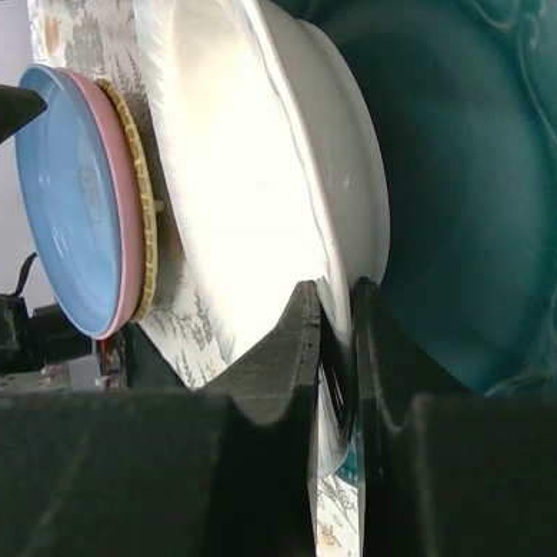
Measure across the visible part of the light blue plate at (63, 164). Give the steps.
True span: about 19.2 cm
Edges: (41, 65), (98, 335)
Span in the image = sqrt((98 - 41)^2 + (335 - 65)^2) = 276 px
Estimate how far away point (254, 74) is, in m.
0.204
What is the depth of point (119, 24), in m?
0.411
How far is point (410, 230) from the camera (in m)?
0.178
